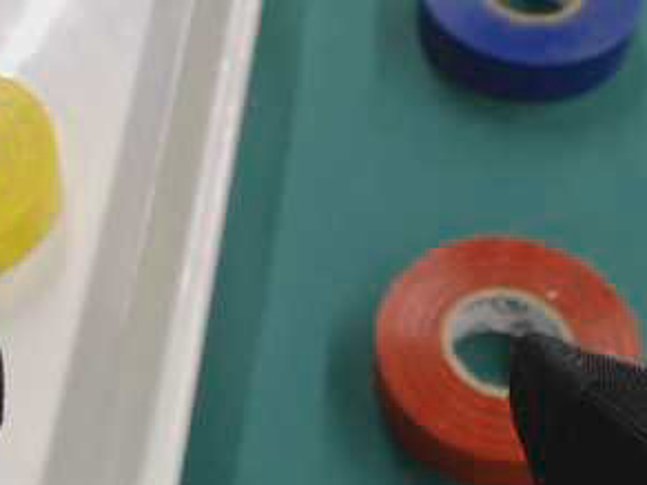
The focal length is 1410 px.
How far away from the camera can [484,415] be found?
0.382 meters

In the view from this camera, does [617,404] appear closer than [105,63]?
Yes

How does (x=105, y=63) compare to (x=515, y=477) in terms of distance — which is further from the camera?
(x=105, y=63)

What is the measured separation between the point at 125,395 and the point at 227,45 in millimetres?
112

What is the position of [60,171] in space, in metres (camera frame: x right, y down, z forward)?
(-0.084, -0.023, 0.447)

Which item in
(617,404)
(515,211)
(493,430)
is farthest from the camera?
(515,211)

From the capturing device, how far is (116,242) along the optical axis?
0.433 m

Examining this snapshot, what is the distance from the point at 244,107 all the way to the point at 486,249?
0.101 meters

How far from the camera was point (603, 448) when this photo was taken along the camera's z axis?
135 mm

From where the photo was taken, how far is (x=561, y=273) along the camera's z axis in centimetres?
41.1

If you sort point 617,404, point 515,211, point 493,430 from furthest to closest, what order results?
point 515,211 > point 493,430 > point 617,404

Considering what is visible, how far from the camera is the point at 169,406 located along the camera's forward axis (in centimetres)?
35.4

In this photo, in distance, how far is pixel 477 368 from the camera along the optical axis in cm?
41.0

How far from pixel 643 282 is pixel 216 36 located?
153mm

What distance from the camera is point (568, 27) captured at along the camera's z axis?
470 mm

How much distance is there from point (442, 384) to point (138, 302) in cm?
9.5

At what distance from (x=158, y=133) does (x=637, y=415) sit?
13.54 inches

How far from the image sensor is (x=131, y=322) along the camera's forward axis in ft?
1.360

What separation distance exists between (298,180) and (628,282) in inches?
4.21

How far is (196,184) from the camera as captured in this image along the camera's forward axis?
0.401m

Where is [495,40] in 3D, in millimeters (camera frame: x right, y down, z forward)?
(56, -65, 465)

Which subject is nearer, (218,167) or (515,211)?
(218,167)

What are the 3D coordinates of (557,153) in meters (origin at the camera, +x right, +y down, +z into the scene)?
(0.076, -0.029, 0.464)
